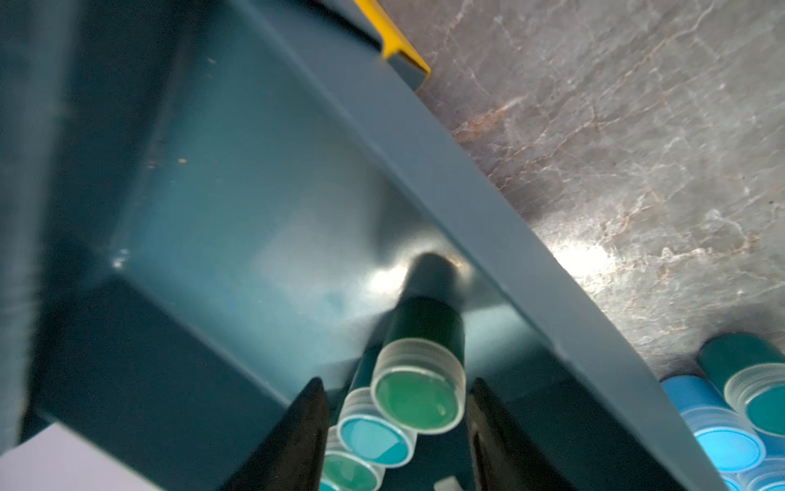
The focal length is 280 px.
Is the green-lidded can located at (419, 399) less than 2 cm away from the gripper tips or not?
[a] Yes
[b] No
[a]
